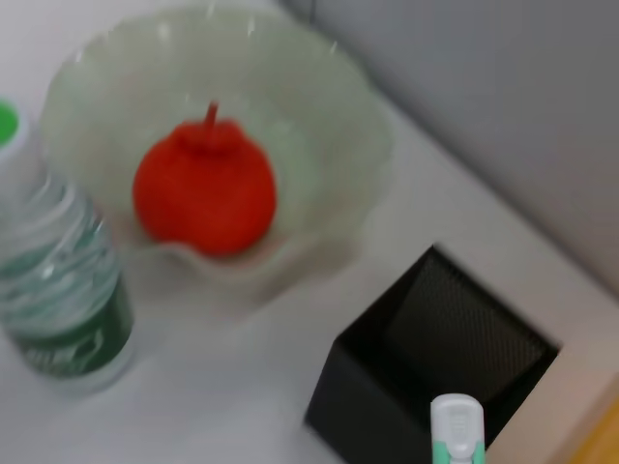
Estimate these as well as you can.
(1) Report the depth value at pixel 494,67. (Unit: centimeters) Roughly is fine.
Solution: 40 centimeters.
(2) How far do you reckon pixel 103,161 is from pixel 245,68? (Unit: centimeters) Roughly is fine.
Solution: 13 centimeters.
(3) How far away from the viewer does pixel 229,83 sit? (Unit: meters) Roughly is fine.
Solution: 0.44 meters.
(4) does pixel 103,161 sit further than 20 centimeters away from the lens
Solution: Yes.
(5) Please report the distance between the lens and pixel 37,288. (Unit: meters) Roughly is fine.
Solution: 0.24 meters.
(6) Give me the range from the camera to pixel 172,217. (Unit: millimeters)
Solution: 341 millimeters.
